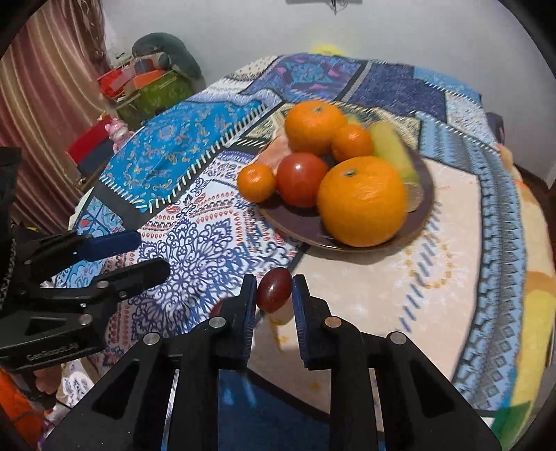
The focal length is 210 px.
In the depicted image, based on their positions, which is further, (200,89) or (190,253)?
(200,89)

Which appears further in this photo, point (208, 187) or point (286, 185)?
point (208, 187)

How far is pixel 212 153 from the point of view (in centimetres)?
27.0

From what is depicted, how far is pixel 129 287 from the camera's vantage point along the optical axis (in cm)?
9.7

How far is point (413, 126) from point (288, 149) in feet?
0.73

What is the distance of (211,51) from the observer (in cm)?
102.1

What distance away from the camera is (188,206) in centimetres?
23.6

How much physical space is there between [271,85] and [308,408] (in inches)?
17.44

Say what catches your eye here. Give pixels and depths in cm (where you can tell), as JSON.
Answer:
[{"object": "small orange", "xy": [256, 182], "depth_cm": 17.0}, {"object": "small dark red oval fruit", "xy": [274, 290], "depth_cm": 11.1}, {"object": "curtain", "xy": [45, 104]}, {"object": "dark plate", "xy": [299, 226], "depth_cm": 17.5}, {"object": "patchwork cloth", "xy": [195, 243], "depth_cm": 19.8}, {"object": "red tomato", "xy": [301, 179], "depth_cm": 16.5}]

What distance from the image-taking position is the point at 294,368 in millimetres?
120

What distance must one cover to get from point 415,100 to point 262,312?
0.44m

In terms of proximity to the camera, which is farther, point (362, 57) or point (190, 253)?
point (362, 57)

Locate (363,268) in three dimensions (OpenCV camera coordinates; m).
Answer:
(0.071, 0.030, 0.155)

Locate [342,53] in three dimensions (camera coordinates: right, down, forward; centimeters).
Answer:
(39.3, -98.1, 84.9)

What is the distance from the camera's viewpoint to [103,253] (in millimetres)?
127

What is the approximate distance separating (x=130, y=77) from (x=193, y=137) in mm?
1343

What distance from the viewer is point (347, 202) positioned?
124 millimetres

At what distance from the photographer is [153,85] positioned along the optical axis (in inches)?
39.25
